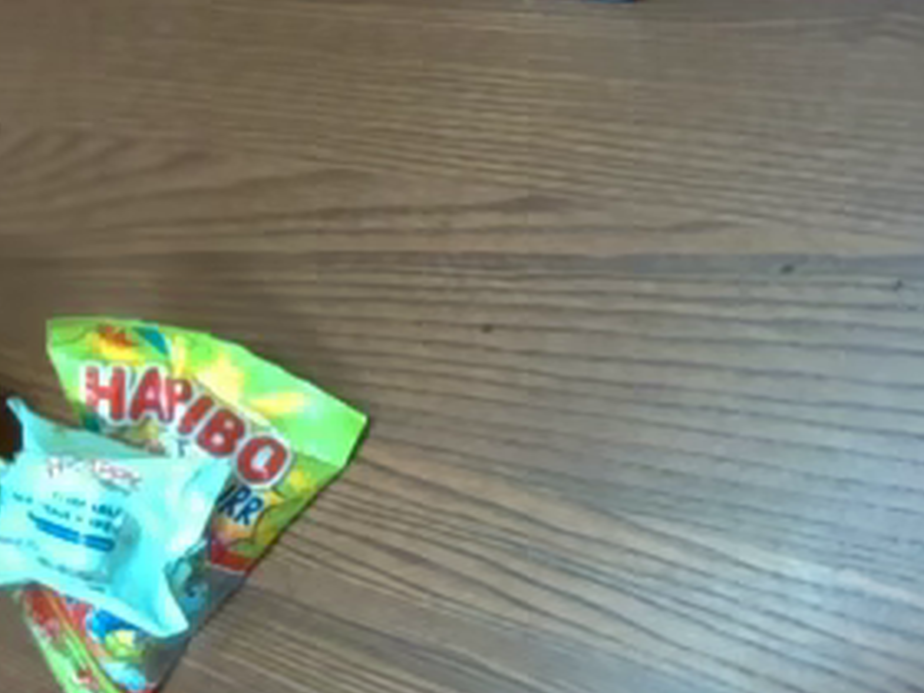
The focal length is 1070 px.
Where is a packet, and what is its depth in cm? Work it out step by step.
Position in the image: (87, 509)
Opposite edges: (68, 596), (114, 441)
Size in pixels = √((114 − 68)² + (596 − 441)²) = 162 px
True size ≈ 6.3 cm
Depth = focal length × true size / size in pixels = 1070 × 6.3 / 162 = 41.6 cm
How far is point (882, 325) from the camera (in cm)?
39.0
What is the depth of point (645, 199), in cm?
43.8
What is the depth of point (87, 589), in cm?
41.3
